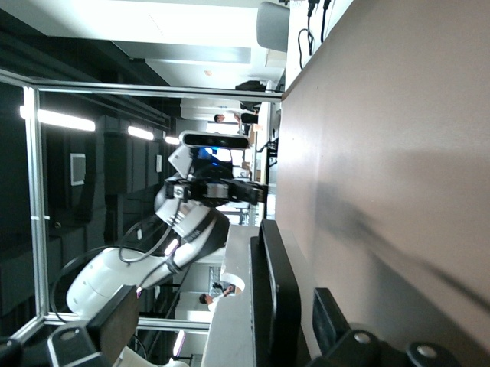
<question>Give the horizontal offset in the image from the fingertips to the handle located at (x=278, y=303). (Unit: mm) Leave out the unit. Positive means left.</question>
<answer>-26</answer>
